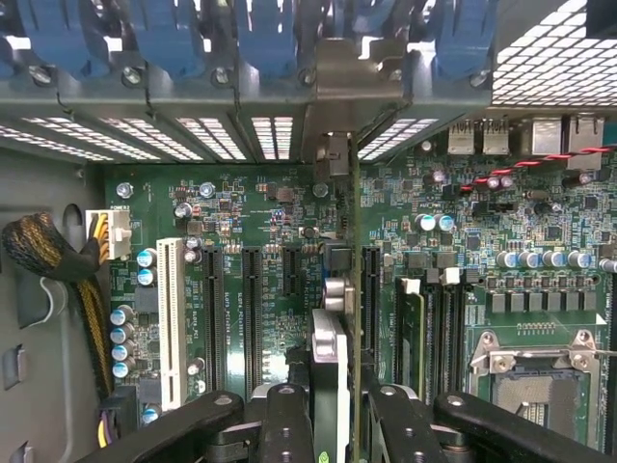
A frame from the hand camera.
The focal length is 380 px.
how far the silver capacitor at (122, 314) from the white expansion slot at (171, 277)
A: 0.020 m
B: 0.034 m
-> B
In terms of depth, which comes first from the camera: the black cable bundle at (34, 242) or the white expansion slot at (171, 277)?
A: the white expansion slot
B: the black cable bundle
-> B
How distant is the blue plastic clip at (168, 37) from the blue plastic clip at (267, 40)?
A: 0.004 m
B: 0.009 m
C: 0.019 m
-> C
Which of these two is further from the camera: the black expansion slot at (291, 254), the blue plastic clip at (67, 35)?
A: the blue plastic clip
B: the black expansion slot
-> B
